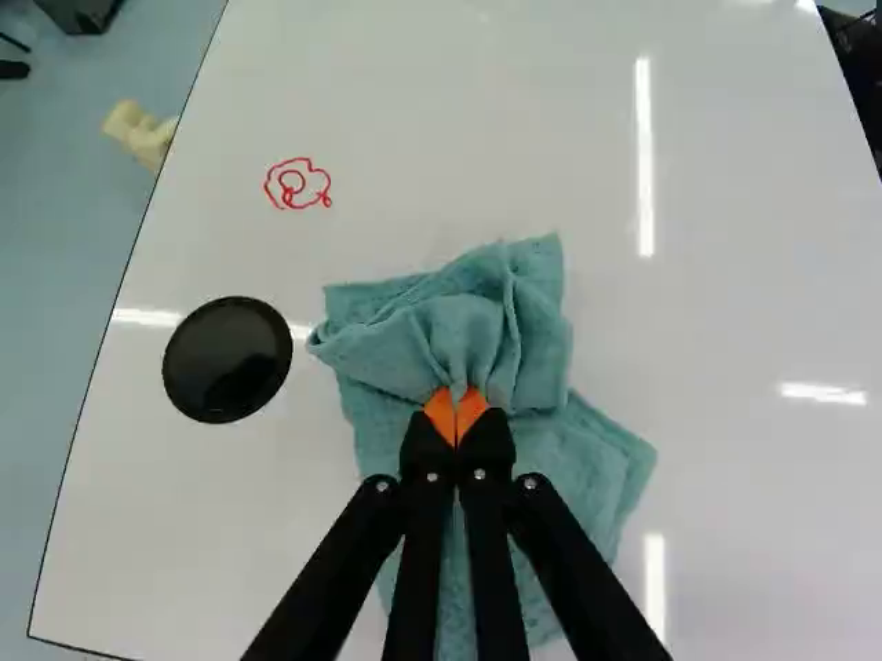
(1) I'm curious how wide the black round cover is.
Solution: roughly 9.1cm
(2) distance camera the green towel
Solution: roughly 16.5cm
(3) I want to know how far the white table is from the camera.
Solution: roughly 27.3cm
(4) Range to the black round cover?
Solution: roughly 22.6cm
